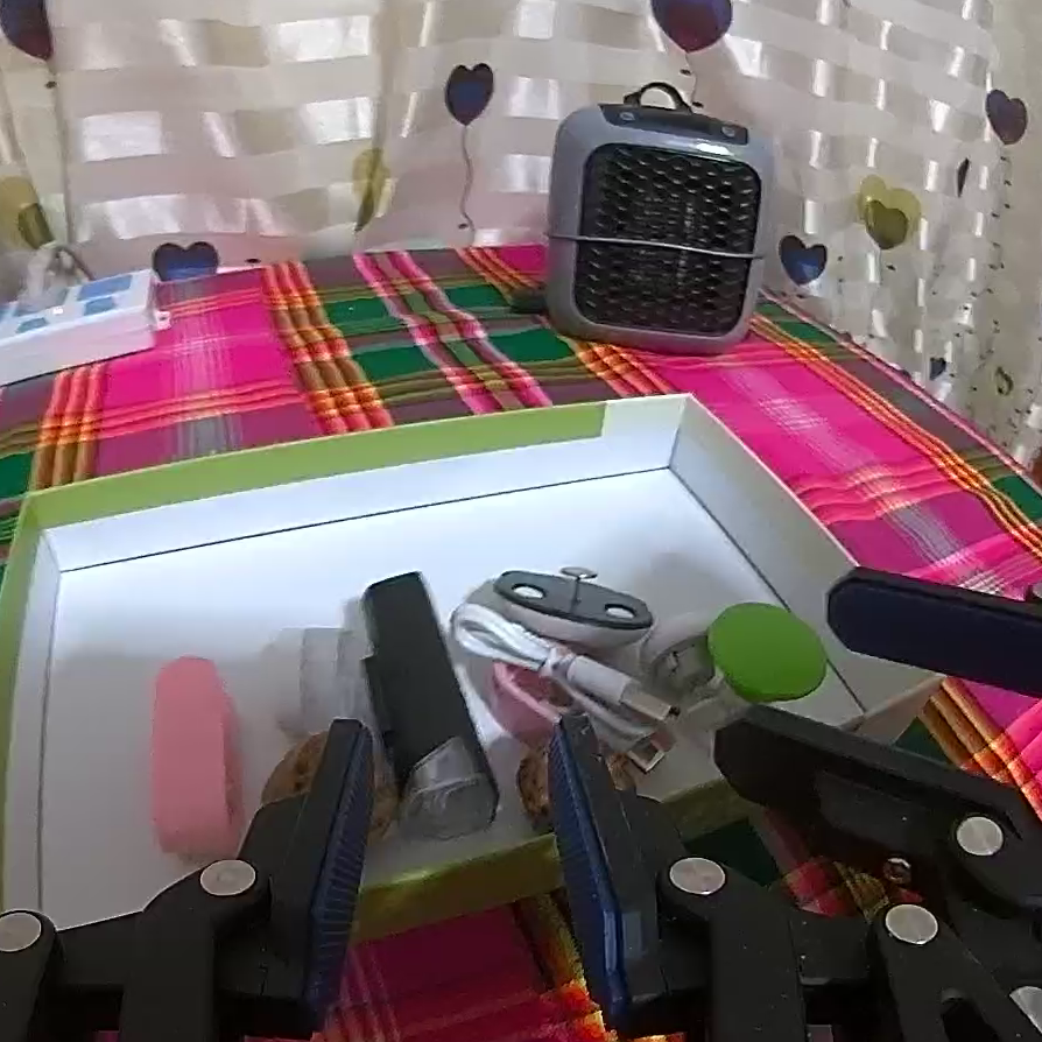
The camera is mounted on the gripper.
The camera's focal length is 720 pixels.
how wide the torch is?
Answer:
22 mm
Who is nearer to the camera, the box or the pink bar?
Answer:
the pink bar
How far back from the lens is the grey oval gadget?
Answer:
200 mm
